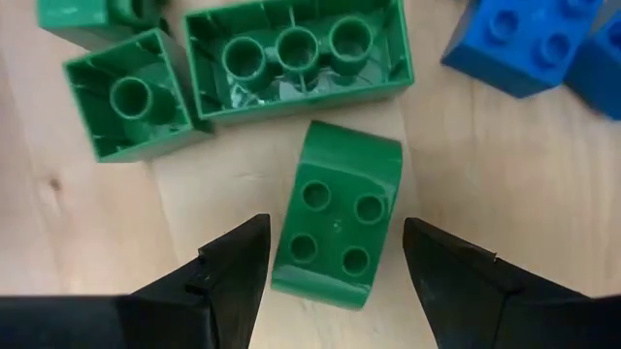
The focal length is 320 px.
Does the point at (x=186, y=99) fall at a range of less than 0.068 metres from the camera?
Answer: no
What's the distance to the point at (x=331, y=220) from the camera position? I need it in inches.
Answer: 4.0 inches
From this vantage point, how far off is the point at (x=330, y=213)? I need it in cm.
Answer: 10.1 centimetres
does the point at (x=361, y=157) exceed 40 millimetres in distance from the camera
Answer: yes
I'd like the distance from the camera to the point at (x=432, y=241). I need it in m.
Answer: 0.085 metres
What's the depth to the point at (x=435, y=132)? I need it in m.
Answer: 0.115 metres
